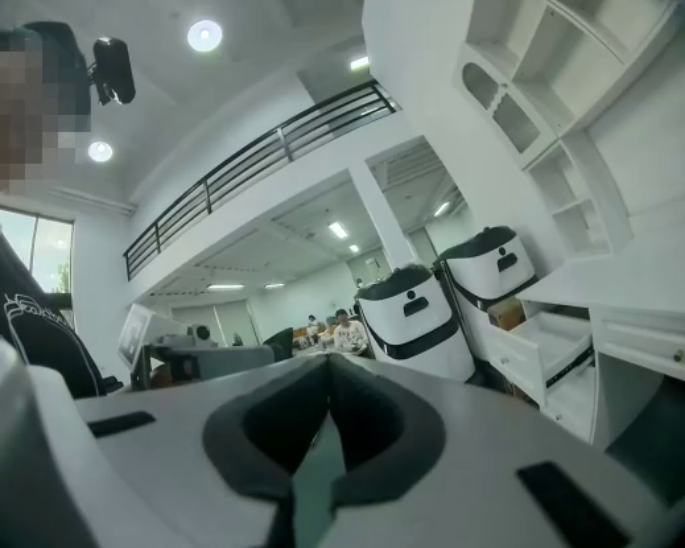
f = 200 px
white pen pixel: not in this picture
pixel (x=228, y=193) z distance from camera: 8.6 ft
